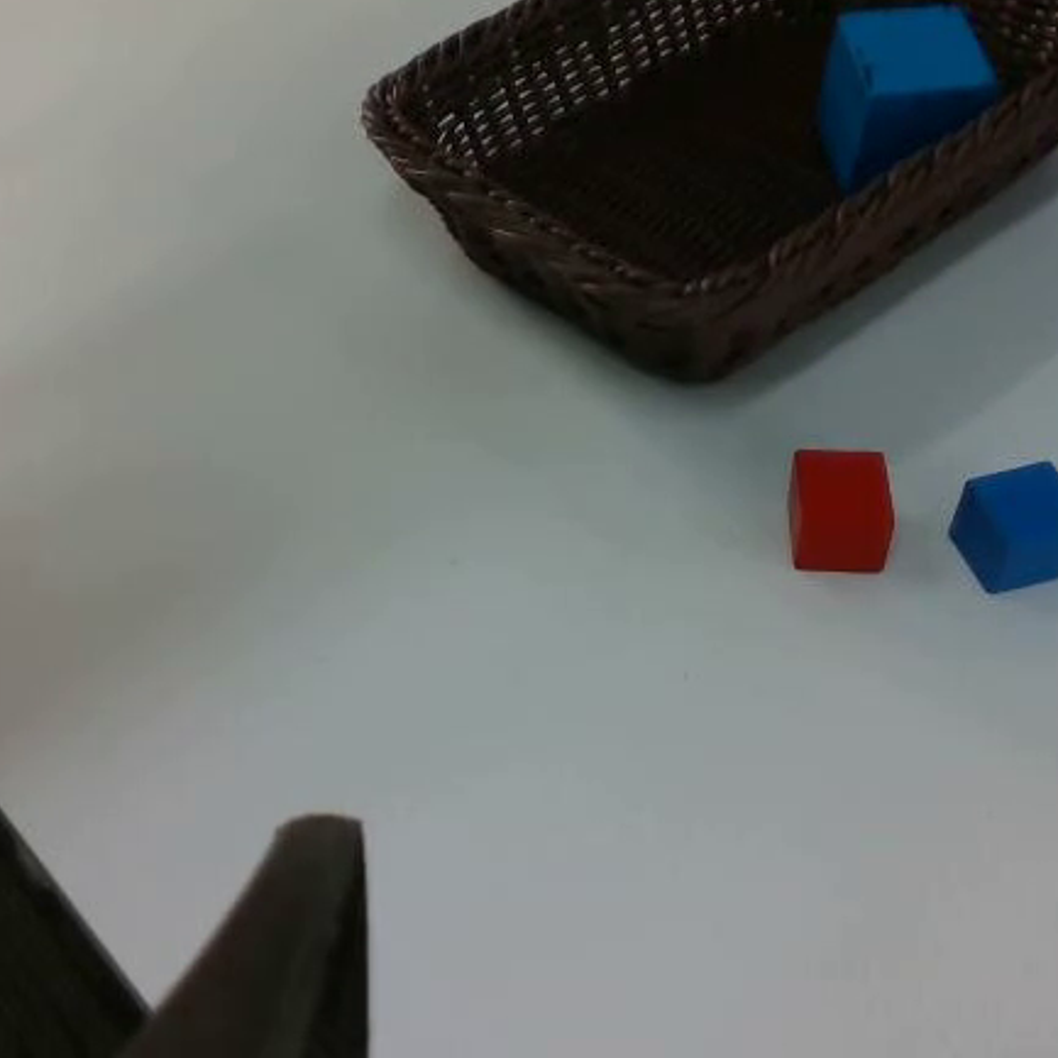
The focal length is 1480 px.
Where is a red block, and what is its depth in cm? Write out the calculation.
Position in the image: (841, 511)
Edge pixels: (842, 450), (842, 572)
Size in pixels = 572 - 450 = 122 px
Physical size: about 4.0 cm
Distance from the camera = focal length * physical size / size in pixels = 1480 * 4.0 / 122 = 48.5 cm
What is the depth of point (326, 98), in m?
0.690
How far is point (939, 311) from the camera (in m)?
0.572
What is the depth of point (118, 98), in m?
0.699
